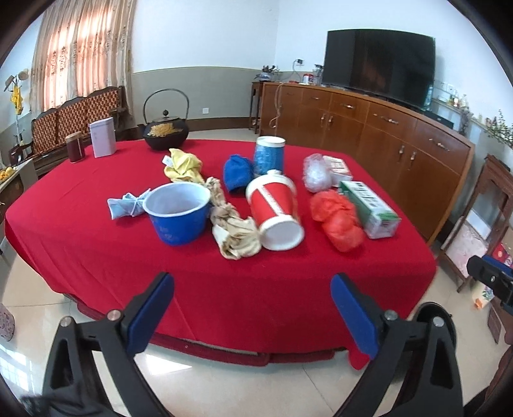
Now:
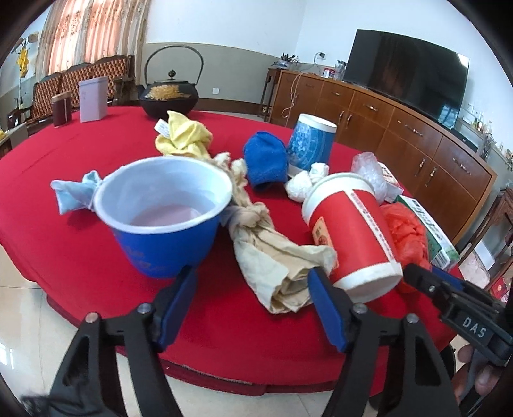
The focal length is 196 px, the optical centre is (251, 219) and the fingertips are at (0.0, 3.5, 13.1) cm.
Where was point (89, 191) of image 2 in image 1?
[131, 204]
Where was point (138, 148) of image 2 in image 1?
[150, 174]
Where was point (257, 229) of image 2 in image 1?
[227, 218]
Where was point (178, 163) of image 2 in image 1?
[182, 185]
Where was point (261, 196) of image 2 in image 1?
[235, 196]
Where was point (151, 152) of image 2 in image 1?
[163, 178]
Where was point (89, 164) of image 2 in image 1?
[117, 189]
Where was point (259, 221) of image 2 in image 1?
[228, 213]
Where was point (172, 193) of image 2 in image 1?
[181, 202]
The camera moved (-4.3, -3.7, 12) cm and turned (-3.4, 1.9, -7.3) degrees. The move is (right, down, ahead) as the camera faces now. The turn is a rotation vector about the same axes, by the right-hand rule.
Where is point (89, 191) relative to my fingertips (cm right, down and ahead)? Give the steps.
In image 1: (131, 204)
Lens distortion: too large to triangulate
Estimated depth ≈ 12.7 cm
Right of the camera ≈ -14.0 cm
Down from the camera ≈ -2.4 cm
From the fingertips = (right, down, depth) - fingertips = (-14.0, -2.4, 12.7) - (0.0, 3.5, 13.1) = (-14.0, -5.9, -0.4) cm
Would the fingertips close on that exact spot? no
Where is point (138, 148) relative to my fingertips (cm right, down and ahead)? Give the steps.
In image 1: (150, 174)
Lens distortion: too large to triangulate
Estimated depth ≈ 25.1 cm
Right of the camera ≈ -17.3 cm
Down from the camera ≈ -10.8 cm
From the fingertips = (right, down, depth) - fingertips = (-17.3, -10.8, 25.1) - (0.0, 3.5, 13.1) = (-17.3, -14.3, 12.0) cm
Would the fingertips close on that exact spot? no
